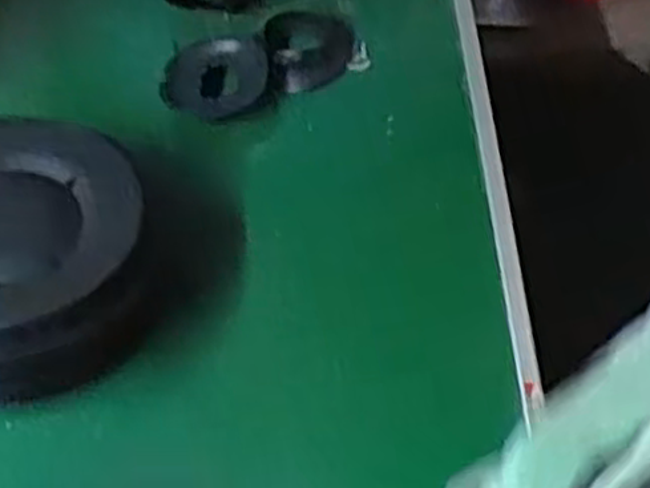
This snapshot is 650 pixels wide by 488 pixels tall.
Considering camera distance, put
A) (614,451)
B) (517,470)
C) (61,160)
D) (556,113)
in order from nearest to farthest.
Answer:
(614,451) → (517,470) → (61,160) → (556,113)

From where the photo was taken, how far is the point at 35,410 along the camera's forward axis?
1.537ft

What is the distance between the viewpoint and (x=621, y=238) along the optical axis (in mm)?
823

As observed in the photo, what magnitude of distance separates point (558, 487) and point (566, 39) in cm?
61.0

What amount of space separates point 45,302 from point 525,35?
476 mm

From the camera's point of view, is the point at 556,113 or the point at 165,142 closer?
the point at 165,142

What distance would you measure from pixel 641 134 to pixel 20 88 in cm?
46.8

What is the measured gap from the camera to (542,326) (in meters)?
0.85

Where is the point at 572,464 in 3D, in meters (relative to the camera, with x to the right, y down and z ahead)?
(0.062, 0.056, 0.244)

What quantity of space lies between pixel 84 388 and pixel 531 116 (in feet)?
1.42

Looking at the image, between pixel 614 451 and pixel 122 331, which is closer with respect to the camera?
pixel 614 451

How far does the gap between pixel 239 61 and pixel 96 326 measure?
0.20 metres

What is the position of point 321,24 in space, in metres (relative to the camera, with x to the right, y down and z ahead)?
(-0.002, -0.132, 0.607)

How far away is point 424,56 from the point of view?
60.9 centimetres

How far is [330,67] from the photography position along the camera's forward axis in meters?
0.59

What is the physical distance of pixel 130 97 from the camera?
24.56 inches

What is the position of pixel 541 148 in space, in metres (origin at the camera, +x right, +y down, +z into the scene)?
(0.172, -0.076, 0.782)

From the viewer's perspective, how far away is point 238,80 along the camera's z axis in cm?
57.3

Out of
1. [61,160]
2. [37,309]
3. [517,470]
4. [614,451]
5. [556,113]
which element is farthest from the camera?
[556,113]

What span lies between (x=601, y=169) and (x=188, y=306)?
0.43 meters

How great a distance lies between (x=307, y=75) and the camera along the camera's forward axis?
22.97 inches

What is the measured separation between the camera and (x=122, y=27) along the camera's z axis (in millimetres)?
622

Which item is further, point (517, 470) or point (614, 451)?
point (517, 470)
